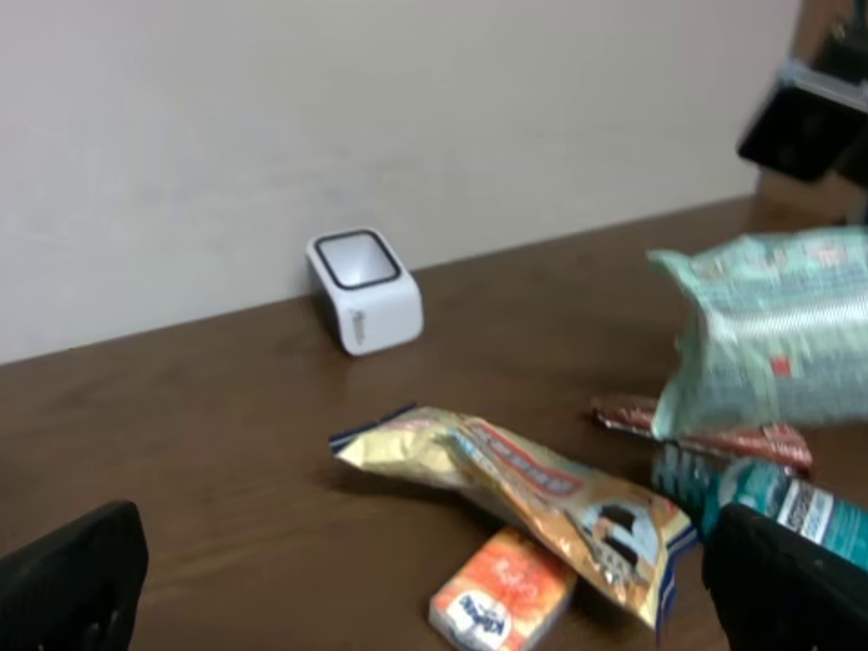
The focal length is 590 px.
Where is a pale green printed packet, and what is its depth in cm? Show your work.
Position in the image: (829, 338)
Edge pixels: (815, 231), (830, 421)
Apparent size = √((830 − 815)² + (421 − 231)²) = 191 px
Physical size ≈ 6.8 cm
Depth = focal length × physical size ÷ apparent size = 590 × 6.8 ÷ 191 = 21.0 cm
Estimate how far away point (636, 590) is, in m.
0.30
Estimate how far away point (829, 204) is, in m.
0.91
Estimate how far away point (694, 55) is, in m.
0.82
